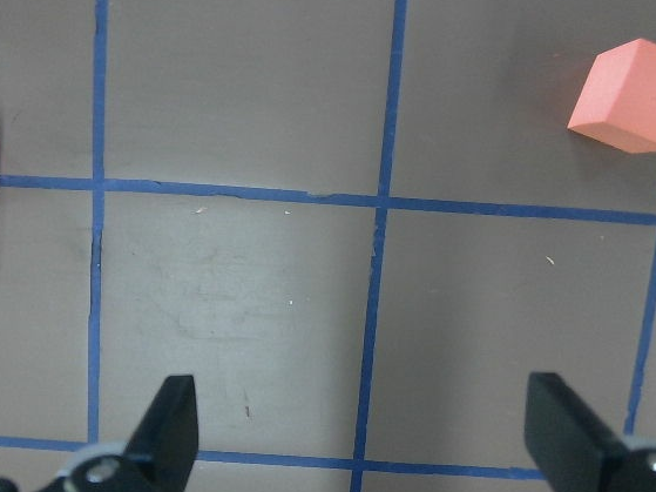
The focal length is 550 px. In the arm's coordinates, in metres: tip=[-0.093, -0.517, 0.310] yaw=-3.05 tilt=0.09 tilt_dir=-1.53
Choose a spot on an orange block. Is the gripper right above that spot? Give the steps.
Orange block: pixel (630, 108)
Spot straight below the gripper: (341, 255)
Gap right in the image: about 0.208 m
Gap up in the image: about 0.111 m
Image right, in the arm's axes = (cos(yaw), sin(yaw)) = (cos(-3.05), sin(-3.05)) = (-0.996, -0.091)
Image up, in the arm's axes = (-sin(yaw), cos(yaw)) = (0.091, -0.996)
Move = gap right * image right + gap up * image up = 0.208 * (-0.996, -0.091) + 0.111 * (0.091, -0.996) = (-0.197, -0.129) m
Goal = tip + move = (-0.093, -0.517) + (-0.197, -0.129) = (-0.290, -0.646) m
Length of the move = sqrt((-0.197)^2 + (-0.129)^2) = 0.235 m
Lined up (within 0.02 m)? 0.235 >= 0.02, so no
